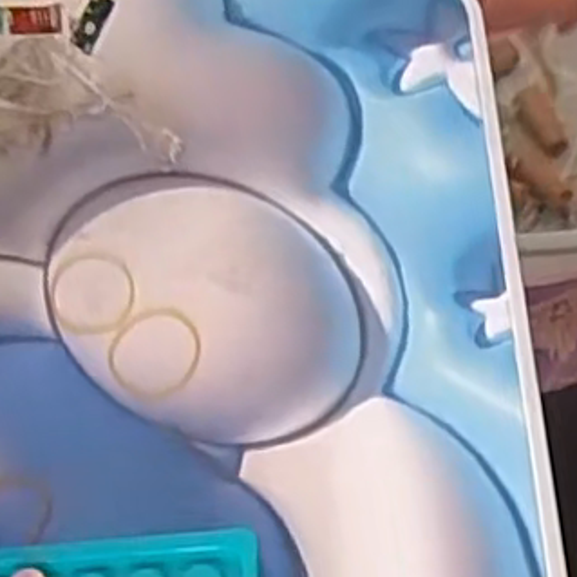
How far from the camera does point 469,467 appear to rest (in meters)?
0.326

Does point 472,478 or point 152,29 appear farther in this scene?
point 152,29

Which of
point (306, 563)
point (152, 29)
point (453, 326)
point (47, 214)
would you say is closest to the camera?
point (306, 563)

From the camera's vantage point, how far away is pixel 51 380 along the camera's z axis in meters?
0.351

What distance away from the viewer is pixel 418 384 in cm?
34.1

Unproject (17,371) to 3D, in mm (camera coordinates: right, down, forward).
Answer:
(-90, 28, 355)

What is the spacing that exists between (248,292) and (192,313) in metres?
0.020

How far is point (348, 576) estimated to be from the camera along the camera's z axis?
31.0 centimetres

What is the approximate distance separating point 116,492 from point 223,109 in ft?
0.526

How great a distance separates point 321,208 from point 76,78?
103 millimetres

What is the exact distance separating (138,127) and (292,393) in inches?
4.84

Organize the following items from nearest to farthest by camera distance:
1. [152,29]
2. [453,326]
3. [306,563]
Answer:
[306,563], [453,326], [152,29]

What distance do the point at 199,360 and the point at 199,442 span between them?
30mm

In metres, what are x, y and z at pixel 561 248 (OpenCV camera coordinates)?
(0.141, -0.020, 0.563)

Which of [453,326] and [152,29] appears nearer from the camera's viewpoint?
[453,326]

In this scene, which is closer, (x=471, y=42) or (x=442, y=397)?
(x=442, y=397)

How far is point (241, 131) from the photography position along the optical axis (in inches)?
16.17

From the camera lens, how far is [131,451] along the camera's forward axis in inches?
13.20

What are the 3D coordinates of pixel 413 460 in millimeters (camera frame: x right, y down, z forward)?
(39, 53, 328)

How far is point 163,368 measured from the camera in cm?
35.3

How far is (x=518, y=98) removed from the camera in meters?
0.754

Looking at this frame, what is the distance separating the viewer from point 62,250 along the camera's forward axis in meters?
0.385

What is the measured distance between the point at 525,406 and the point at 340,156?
0.120 meters
